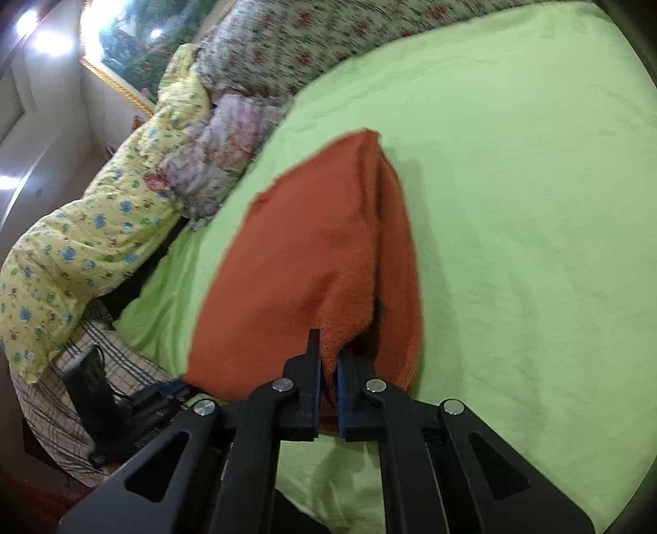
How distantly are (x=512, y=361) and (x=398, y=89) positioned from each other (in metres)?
0.38

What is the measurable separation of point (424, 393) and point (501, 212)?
125 mm

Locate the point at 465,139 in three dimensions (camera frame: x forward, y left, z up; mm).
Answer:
(183, -129, 124)

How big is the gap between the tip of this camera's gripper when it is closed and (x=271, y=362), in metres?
0.04

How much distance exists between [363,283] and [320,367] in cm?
4.7

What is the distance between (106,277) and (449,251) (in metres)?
0.60

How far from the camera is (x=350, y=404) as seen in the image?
72 millimetres

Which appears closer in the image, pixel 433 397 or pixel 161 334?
pixel 433 397

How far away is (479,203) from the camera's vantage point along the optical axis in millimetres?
151

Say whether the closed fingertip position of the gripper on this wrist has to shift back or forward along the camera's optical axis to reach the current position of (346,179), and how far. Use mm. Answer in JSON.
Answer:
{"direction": "forward", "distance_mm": 50}

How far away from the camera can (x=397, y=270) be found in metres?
0.14

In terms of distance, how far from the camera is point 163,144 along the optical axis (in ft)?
1.71

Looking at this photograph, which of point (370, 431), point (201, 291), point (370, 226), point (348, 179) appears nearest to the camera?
point (370, 431)

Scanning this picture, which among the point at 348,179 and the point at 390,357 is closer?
the point at 390,357

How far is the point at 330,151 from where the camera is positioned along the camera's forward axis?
0.23 metres

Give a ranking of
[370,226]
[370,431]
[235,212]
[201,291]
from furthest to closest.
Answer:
[235,212] → [201,291] → [370,226] → [370,431]

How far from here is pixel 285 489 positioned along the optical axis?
5.83 inches

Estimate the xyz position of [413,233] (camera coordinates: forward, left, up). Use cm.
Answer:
(17.7, -6.4, 3.1)

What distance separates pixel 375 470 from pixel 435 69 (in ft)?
1.52

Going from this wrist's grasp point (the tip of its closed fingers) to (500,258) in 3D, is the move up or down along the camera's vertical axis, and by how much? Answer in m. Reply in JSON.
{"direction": "up", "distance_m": 0.047}

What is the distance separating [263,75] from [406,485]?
75.5cm

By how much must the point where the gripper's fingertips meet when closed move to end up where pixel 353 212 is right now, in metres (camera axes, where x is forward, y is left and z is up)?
(0.024, -0.016, 0.075)

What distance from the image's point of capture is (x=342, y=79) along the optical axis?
0.42 metres

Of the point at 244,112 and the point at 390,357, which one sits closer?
the point at 390,357

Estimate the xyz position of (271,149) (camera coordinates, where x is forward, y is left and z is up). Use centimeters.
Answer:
(51.4, 12.0, 28.3)

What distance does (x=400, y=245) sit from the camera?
154 mm

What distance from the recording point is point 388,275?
139 mm
